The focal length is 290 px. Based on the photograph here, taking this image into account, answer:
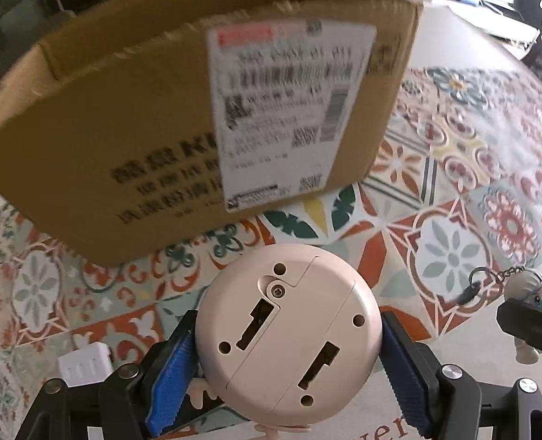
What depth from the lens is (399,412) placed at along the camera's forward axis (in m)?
0.150

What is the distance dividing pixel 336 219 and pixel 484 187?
6.57 inches

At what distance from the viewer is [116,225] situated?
0.162 meters

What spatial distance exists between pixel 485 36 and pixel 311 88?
0.672 m

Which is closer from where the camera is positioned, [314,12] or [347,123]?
[314,12]

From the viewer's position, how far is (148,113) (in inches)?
4.24

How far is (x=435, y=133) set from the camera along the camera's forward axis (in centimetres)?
26.2

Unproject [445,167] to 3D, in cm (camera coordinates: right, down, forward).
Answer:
(16.9, -5.5, 24.0)

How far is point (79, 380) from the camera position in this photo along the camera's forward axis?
0.154m

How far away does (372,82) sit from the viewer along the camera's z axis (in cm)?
13.2

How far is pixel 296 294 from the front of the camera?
9.6 cm

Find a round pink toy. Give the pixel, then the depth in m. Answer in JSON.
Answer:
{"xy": [288, 335], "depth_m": 0.090}

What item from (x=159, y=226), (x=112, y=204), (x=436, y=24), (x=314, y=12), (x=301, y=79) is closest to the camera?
(x=314, y=12)

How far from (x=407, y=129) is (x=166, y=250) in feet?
0.844

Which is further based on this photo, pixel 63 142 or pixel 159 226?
pixel 159 226

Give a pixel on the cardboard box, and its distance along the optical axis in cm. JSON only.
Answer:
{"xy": [181, 112], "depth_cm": 11.5}

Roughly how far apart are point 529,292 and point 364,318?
0.309 ft

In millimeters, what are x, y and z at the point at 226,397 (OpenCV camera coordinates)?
(-17, 62, 86)

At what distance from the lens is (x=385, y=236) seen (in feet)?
0.692
